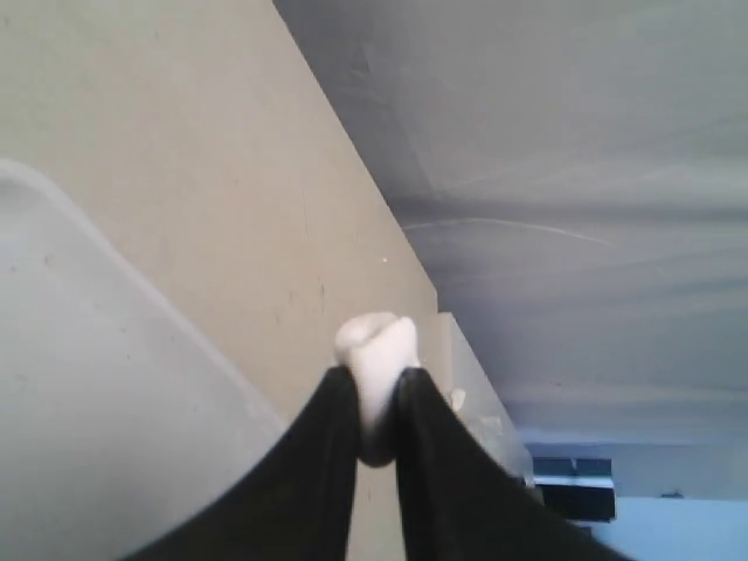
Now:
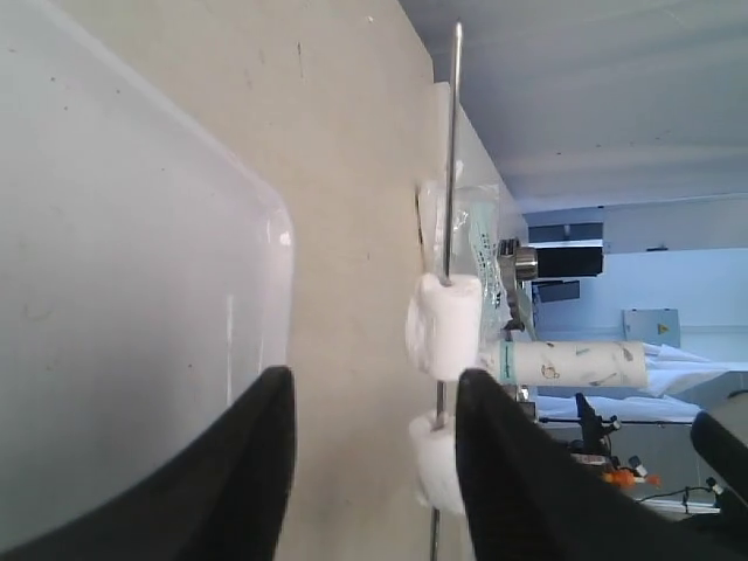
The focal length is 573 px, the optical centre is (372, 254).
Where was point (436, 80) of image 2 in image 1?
[440, 310]
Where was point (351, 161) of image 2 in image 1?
hidden
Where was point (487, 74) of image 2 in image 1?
[488, 306]
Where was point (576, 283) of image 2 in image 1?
[588, 529]
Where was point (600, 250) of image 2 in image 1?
[611, 492]
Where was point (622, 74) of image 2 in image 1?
[614, 317]
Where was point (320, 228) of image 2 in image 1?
hidden
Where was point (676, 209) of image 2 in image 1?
[685, 451]
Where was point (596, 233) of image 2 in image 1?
[605, 471]
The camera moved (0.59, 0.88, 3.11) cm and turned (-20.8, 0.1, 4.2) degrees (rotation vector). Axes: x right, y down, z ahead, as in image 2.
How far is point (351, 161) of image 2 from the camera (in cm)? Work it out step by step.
Match in image 1: hidden, so can't triangulate
Depth by eye ≈ 47.8 cm
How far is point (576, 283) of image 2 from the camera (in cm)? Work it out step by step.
Match in image 1: (588, 529)
Lens distortion: small
Corrected for the turn = (588, 529) rotated by (20.8, -0.1, -4.2) degrees = (578, 288)
Parallax in y = 288 − 283 = 5 px, too small to triangulate
Depth by eye ≈ 436.4 cm
